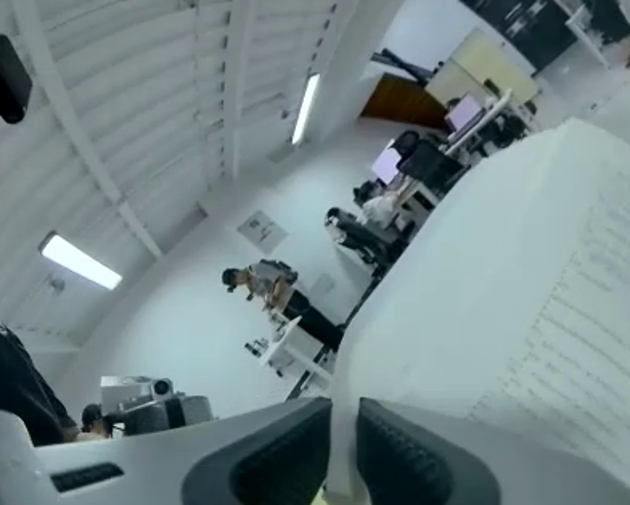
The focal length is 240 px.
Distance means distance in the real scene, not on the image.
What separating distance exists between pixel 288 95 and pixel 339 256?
2.608 m

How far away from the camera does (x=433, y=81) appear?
4495 millimetres

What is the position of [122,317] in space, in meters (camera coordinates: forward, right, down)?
(2.916, -2.732, 0.819)

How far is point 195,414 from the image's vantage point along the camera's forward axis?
16.8 centimetres

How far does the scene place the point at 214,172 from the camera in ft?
11.388

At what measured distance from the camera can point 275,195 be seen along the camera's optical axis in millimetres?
3964

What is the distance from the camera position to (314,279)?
11.835 ft

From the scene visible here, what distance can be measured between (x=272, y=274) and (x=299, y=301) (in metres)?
0.413

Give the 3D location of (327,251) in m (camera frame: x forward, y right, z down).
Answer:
(3.843, 0.189, -0.016)

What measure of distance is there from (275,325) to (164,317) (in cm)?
156.8

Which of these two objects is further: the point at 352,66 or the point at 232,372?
the point at 352,66

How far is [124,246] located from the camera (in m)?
2.747

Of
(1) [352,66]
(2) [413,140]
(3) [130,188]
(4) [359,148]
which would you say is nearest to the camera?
(2) [413,140]

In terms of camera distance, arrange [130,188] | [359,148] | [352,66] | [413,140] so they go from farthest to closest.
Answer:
[359,148], [352,66], [130,188], [413,140]

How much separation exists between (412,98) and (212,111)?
472.2 cm

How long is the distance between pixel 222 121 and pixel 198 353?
2965mm

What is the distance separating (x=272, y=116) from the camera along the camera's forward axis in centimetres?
355.5

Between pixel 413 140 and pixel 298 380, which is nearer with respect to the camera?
pixel 413 140

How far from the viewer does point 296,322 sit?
7.662 ft

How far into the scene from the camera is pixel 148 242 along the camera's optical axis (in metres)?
2.828

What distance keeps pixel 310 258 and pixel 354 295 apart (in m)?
0.890

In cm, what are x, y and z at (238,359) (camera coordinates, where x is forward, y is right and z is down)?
(307.0, -107.5, 143.2)

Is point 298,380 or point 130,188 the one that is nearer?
point 130,188
